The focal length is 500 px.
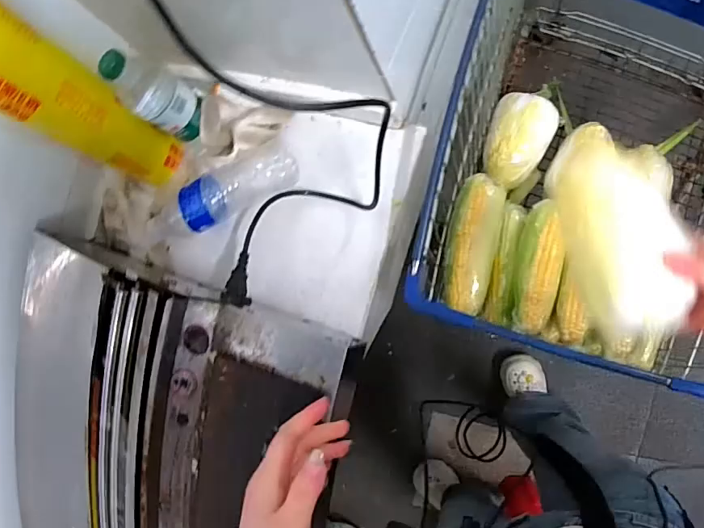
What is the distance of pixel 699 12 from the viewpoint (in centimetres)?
63.9

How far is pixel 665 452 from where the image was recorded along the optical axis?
1075mm

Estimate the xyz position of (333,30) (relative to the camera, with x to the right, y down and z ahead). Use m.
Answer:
(-0.045, -0.298, 0.604)

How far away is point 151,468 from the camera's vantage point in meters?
0.47

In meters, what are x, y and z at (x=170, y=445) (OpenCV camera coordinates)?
(-0.218, 0.188, 0.505)

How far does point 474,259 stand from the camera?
0.63 metres

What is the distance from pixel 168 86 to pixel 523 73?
672mm

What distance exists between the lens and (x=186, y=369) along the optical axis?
1.675ft

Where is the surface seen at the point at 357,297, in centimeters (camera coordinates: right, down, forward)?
(0.6, 3.8, 58.7)

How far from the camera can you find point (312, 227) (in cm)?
61.1

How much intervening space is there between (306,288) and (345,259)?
2.43 inches

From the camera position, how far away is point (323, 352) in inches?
19.83

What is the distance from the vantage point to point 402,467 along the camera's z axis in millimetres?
1328

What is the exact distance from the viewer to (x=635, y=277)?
0.991 ft
